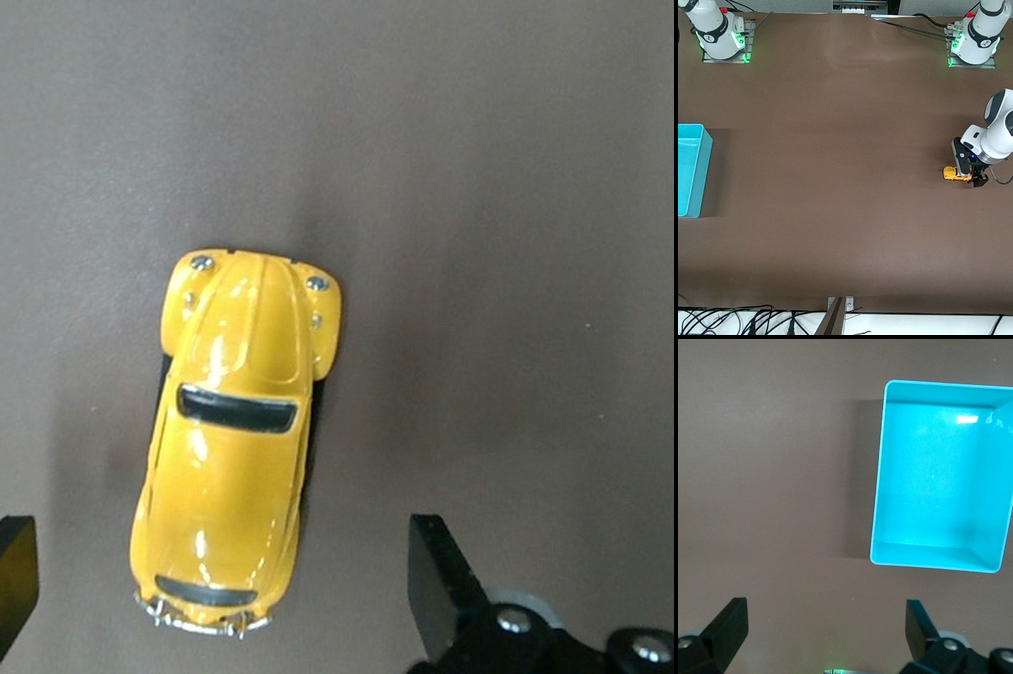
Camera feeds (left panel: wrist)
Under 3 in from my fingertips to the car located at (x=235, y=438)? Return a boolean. true
